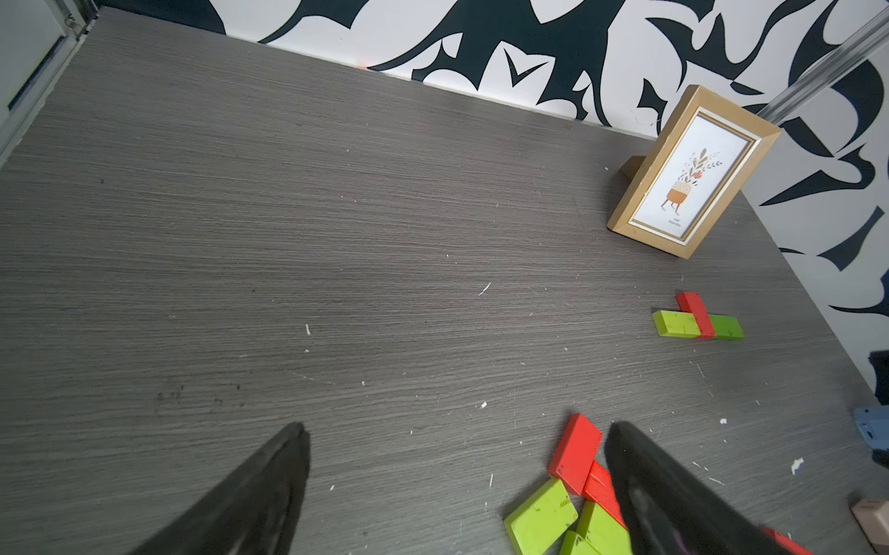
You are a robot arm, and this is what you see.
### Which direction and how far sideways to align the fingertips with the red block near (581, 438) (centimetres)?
right by 12.4 cm

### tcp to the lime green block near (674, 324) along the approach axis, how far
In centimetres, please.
approx. 26.9 cm

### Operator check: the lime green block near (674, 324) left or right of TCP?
right

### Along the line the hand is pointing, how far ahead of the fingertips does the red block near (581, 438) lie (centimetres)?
approx. 13.4 cm

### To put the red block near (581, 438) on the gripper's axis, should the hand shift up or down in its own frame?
down

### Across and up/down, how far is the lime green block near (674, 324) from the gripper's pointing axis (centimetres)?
right by 29.2 cm, then down by 16.1 cm

